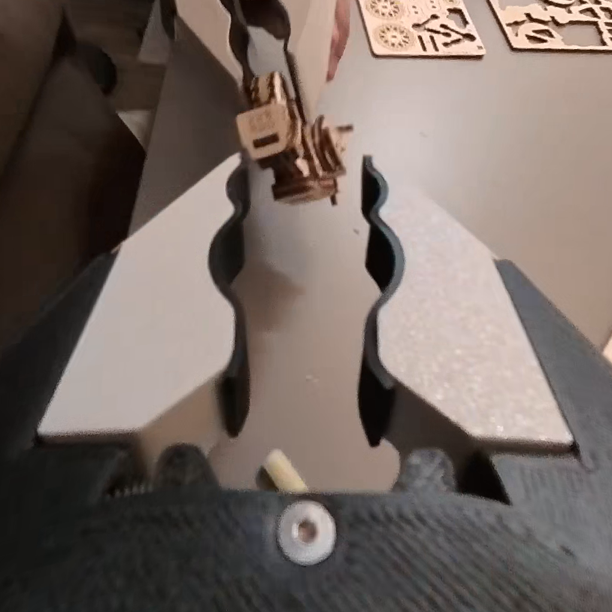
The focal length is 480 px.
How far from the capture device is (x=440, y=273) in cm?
9.0

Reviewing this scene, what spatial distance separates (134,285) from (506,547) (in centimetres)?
6.6

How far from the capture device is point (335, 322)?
253 millimetres

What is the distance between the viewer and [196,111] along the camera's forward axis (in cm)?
29.1

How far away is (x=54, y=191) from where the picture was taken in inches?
9.48

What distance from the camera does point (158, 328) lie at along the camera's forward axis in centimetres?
8.1

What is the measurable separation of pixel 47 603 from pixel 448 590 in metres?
0.038

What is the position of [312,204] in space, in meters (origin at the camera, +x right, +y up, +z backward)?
(0.004, 0.062, -0.276)

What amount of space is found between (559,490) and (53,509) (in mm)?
59

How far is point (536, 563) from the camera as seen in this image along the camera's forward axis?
0.055 metres

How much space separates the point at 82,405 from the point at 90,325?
15 millimetres

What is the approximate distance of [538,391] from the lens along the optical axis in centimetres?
7.3

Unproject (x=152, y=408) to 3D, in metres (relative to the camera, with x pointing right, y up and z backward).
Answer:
(-0.021, -0.013, -0.071)

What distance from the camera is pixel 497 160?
30.5 cm
